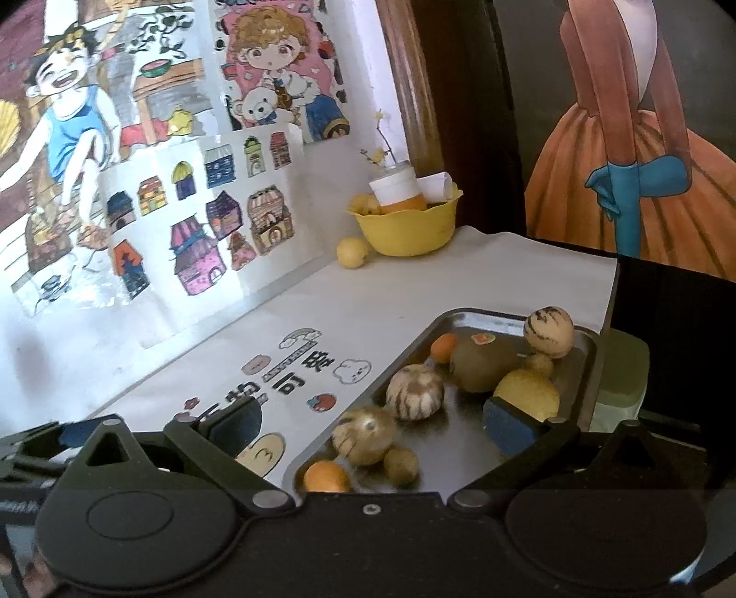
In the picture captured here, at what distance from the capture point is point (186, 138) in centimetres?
39.3

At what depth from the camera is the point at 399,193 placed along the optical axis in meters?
0.558

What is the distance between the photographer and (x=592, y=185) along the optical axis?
0.613 meters

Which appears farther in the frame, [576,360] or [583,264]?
[583,264]

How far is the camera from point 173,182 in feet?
1.297

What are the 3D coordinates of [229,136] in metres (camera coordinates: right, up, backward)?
(-0.215, 0.273, -0.439)

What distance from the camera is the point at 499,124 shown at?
2.247 feet

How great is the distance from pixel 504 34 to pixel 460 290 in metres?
0.622

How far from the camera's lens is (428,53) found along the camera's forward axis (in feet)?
1.713

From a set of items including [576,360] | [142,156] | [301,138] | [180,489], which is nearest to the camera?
[180,489]

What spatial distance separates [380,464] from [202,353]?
332 mm

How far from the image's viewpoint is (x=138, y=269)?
395 millimetres

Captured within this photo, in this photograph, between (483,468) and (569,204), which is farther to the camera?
(569,204)

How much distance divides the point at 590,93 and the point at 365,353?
0.699m

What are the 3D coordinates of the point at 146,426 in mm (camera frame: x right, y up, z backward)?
(-280, -136, -346)

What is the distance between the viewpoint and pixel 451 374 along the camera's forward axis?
13.47 inches

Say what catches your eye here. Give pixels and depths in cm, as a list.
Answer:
- brown kiwi [483,368]: 28.9 cm
- lemon [352,252]: 59.5 cm
- yellow bowl [407,230]: 55.0 cm
- yellow pear [529,396]: 23.1 cm
- steel tray [589,364]: 28.8 cm

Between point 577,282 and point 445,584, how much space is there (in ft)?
1.645
